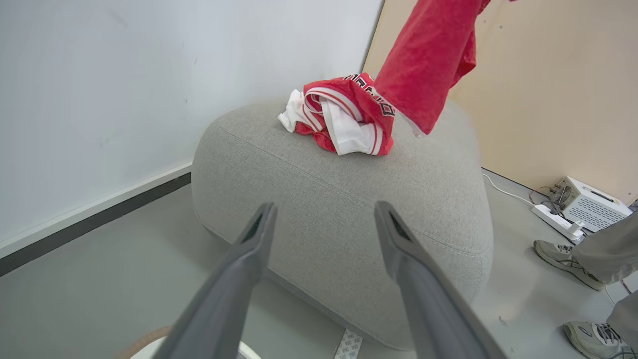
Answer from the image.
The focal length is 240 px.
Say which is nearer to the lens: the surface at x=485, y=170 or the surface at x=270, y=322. The surface at x=270, y=322.
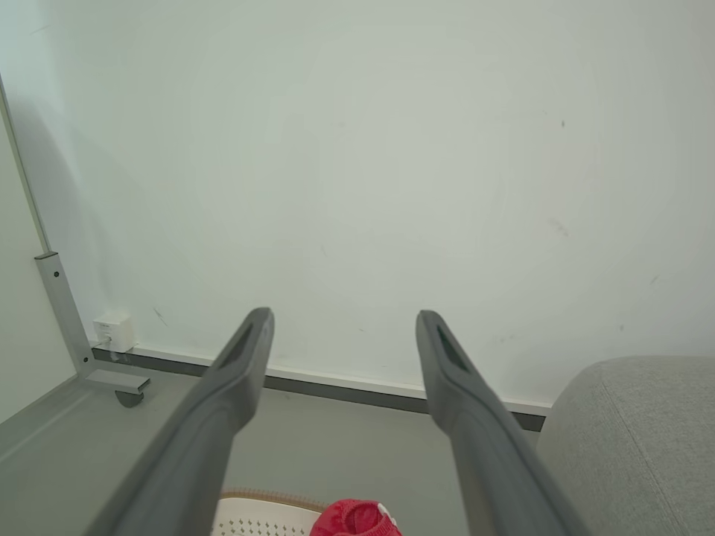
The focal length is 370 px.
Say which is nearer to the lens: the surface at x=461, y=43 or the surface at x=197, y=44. The surface at x=461, y=43.
